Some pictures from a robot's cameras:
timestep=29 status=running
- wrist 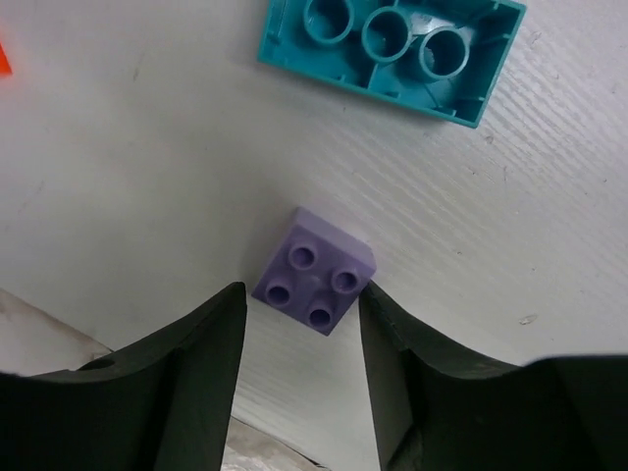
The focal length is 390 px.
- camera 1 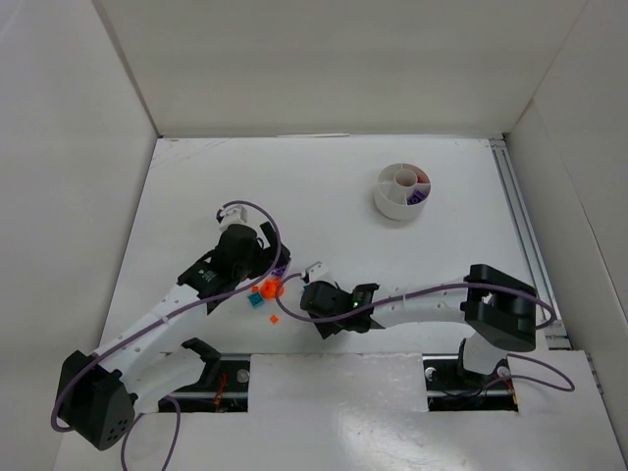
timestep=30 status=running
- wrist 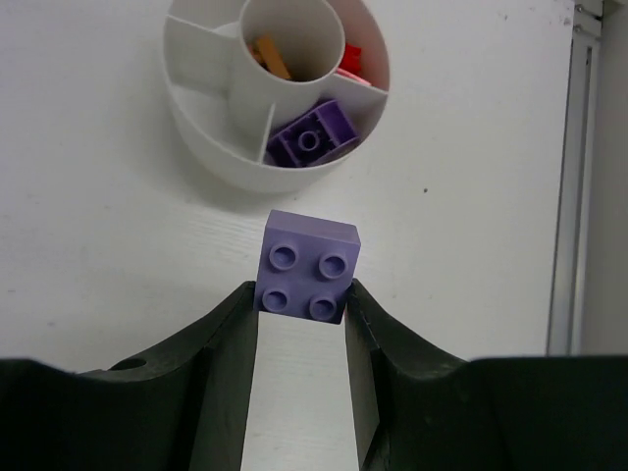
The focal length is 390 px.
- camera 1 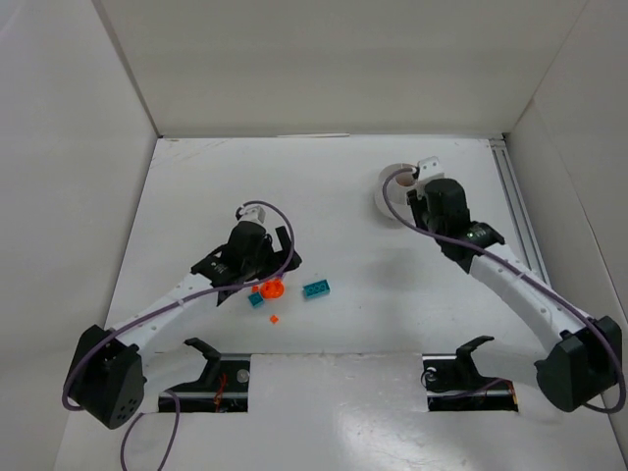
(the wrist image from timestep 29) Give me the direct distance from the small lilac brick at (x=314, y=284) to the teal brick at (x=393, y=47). That's roughly 7 cm.
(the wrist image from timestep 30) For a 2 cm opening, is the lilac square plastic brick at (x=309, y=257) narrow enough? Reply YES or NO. NO.
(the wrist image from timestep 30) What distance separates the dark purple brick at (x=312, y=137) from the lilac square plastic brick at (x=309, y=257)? About 16 cm.
